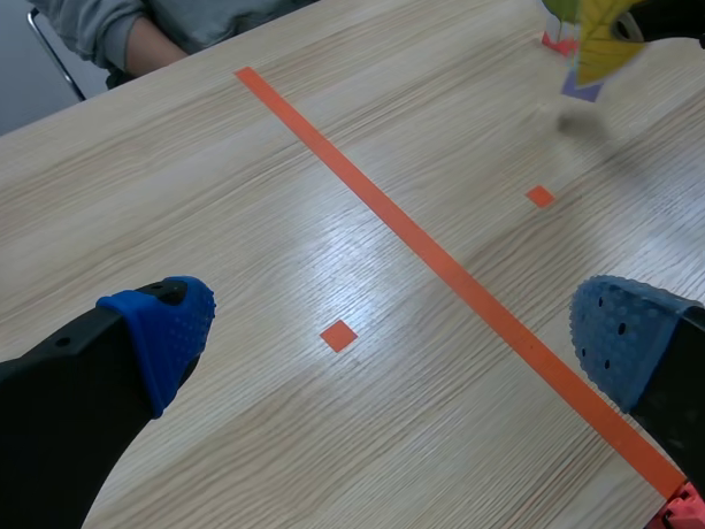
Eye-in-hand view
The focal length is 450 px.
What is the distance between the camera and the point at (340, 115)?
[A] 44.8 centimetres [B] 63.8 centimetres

A

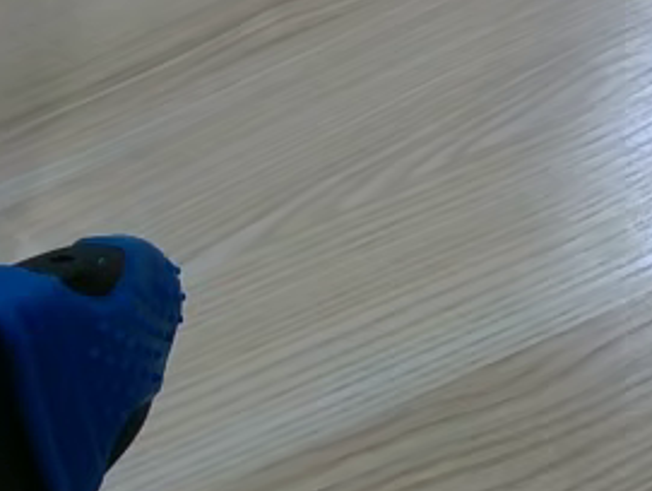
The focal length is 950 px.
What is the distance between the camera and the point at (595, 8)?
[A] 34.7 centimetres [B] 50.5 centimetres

A

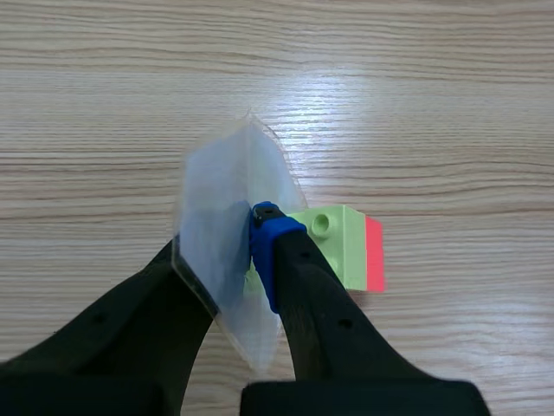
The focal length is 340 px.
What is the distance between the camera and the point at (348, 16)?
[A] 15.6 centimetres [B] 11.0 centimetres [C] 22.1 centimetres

C

